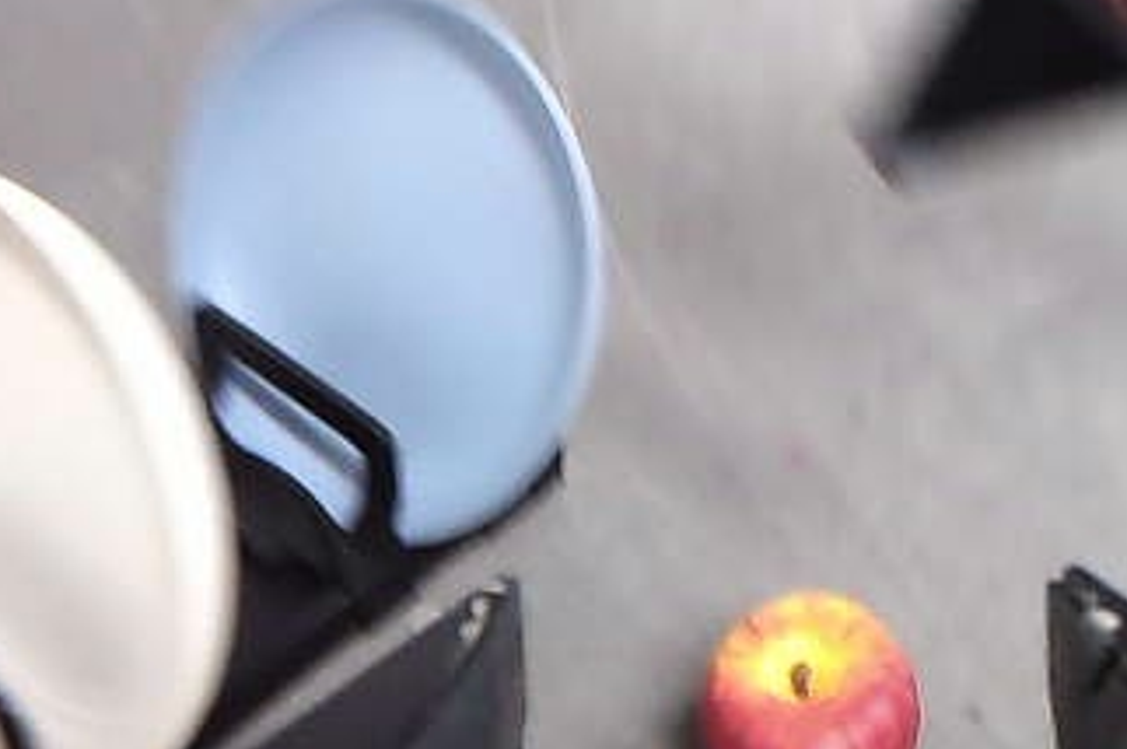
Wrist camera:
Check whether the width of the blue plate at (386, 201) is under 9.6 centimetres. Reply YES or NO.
NO

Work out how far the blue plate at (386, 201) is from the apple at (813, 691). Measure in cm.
23.8 centimetres

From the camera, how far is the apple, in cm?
51.5 centimetres

